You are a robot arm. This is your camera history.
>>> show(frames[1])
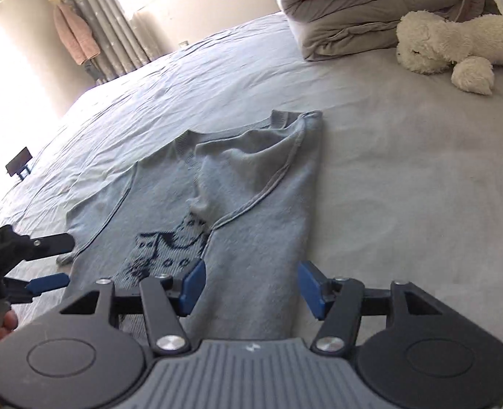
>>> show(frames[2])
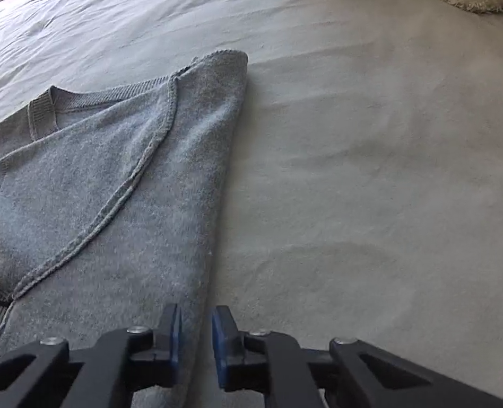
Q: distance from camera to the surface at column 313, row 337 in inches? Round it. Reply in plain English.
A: In this image, the depth of the surface at column 313, row 337 is roughly 7 inches.
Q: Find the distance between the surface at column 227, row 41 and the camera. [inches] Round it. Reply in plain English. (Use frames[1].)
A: The distance between the lens and the surface at column 227, row 41 is 38 inches.
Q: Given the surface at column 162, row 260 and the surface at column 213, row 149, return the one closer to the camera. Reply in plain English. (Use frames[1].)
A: Between the surface at column 162, row 260 and the surface at column 213, row 149, the one that comes first in depth is the surface at column 162, row 260.
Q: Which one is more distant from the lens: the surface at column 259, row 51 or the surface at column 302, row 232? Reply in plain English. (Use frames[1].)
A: As for the surface at column 259, row 51 and the surface at column 302, row 232, the farther away is the surface at column 259, row 51.
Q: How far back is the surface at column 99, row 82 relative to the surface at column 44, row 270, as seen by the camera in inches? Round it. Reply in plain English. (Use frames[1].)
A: Depth-wise, the surface at column 99, row 82 exceeds the surface at column 44, row 270 by 72 inches.
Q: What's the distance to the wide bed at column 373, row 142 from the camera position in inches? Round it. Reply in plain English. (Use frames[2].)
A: Relative to the camera, the wide bed at column 373, row 142 sits at a depth of 9 inches.
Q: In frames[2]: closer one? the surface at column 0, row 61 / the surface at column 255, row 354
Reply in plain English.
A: Between the surface at column 0, row 61 and the surface at column 255, row 354, the lens is nearest to the surface at column 255, row 354.
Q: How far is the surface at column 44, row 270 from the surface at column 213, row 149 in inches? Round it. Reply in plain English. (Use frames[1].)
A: The surface at column 213, row 149 lies at a distance from the surface at column 44, row 270 of about 16 inches.
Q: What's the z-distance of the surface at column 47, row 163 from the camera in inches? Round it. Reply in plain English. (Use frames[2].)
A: Along the camera's viewing axis, the surface at column 47, row 163 is 11 inches out.
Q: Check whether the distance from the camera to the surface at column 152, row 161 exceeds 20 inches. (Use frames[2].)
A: nope
